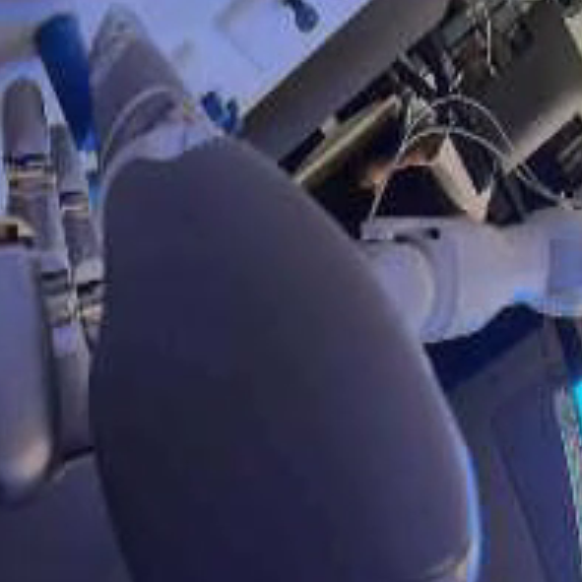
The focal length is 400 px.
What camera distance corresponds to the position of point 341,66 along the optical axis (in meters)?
0.45

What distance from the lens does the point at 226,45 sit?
0.22 meters

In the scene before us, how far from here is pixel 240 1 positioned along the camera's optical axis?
18.7 centimetres

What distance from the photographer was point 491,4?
1.22 metres

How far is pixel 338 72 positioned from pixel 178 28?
0.33 metres

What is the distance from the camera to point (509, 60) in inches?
51.66

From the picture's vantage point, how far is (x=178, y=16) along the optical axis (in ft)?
0.54

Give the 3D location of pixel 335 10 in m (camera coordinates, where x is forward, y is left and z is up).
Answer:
(0.278, -0.042, 0.168)

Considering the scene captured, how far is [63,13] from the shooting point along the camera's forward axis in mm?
114

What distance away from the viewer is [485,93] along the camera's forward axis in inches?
53.53

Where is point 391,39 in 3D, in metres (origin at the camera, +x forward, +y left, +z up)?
(0.509, -0.152, 0.267)

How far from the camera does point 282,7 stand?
21.5cm

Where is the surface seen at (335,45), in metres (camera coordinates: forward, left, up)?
(0.371, -0.052, 0.192)
